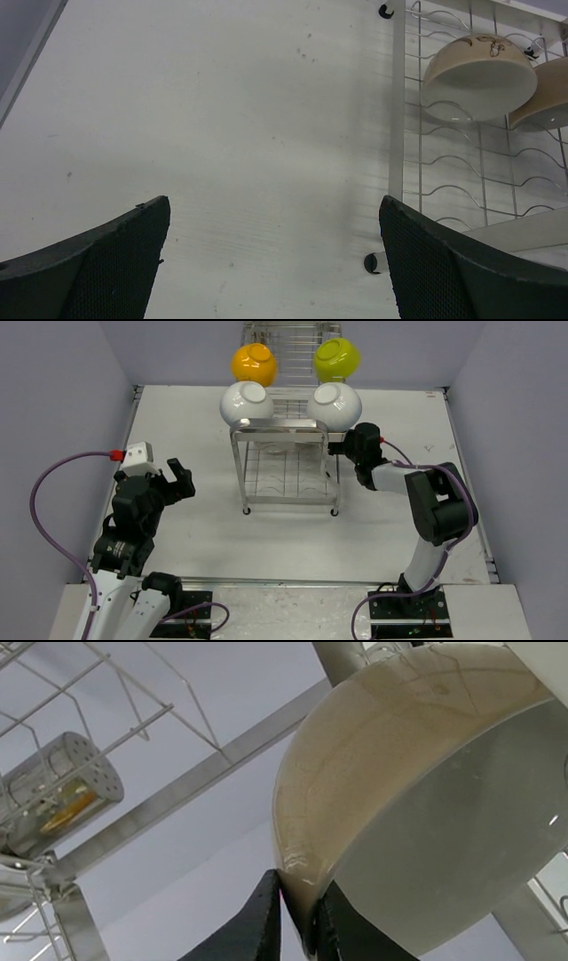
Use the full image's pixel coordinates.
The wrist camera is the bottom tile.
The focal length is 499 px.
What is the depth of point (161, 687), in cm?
47.4
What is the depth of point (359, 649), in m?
0.34
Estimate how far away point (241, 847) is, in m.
0.89
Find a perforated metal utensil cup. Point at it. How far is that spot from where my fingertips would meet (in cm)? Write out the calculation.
Where the fingertips would meet: pixel (301, 870), depth ≈ 14.9 cm
Perforated metal utensil cup: pixel (44, 797), depth ≈ 36.8 cm
Forward = object depth - fingertip depth = 36.8 - 14.9 = 21.9 cm
Right of the fingertips ≈ -19.4 cm
Down from the fingertips ≈ -2.8 cm
Total distance = sqrt(forward^2 + right^2 + down^2) = sqrt(21.9^2 + (-19.4)^2 + (-2.8)^2) = 29.4 cm
